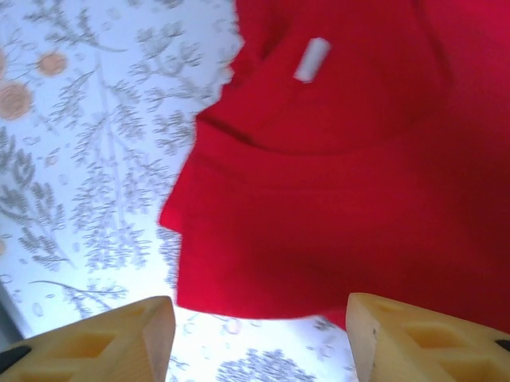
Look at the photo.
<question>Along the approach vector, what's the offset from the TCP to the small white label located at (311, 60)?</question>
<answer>Around 14.2 centimeters to go.</answer>
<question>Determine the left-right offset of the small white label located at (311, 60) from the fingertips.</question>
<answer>Just about 3.4 centimeters to the right.</answer>
